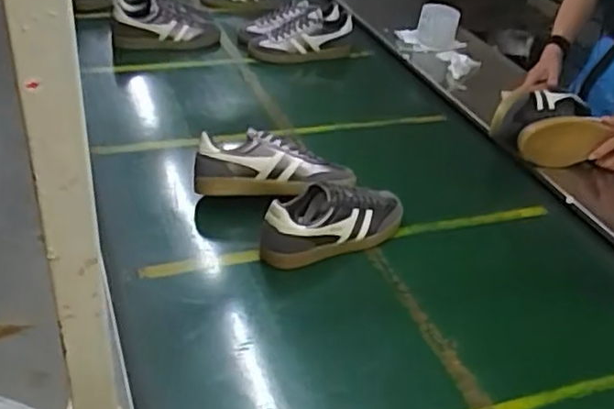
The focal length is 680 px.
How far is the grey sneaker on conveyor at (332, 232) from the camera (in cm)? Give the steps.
Edge pixels: (259, 242), (401, 201)
Physical size ≈ 22.5 cm
Apparent size = sqrt((401 - 259)^2 + (242 - 201)^2) = 148 px
Depth = focal length * physical size / apparent size = 680 * 22.5 / 148 = 103.4 cm
